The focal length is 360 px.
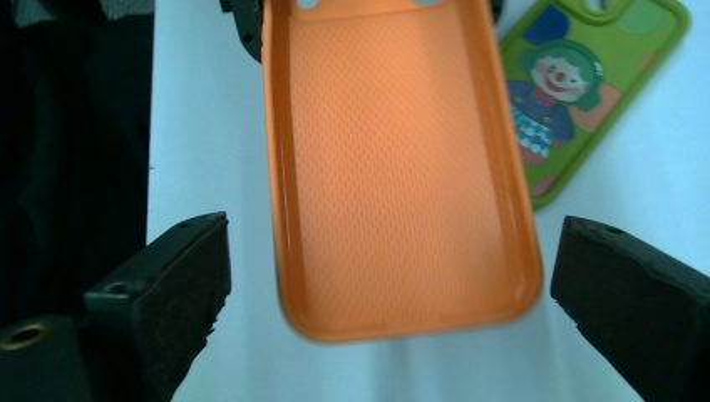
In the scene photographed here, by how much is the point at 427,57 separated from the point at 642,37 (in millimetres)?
155

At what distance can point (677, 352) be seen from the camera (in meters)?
0.062

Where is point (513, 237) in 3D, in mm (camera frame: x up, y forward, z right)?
(-11, 114, 50)

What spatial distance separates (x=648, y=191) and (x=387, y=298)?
169mm

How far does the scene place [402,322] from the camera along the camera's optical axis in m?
0.103

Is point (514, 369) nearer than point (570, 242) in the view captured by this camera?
No

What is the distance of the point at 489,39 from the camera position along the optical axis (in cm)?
12.1

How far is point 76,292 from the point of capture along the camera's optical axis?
0.257 m

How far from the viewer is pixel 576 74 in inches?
7.63

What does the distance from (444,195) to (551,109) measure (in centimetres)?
11.2

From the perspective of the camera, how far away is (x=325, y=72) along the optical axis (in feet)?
0.416

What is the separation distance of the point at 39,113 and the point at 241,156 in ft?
0.592

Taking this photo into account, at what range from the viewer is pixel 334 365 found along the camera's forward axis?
17.6cm

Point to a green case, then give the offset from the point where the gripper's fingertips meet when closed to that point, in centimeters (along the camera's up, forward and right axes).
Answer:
(588,92), offset (6.6, 7.9, 11.5)

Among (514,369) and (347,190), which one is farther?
(514,369)

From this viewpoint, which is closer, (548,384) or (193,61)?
(548,384)

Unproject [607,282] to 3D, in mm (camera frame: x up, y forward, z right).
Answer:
(-17, 77, 54)

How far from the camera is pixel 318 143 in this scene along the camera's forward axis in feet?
0.402
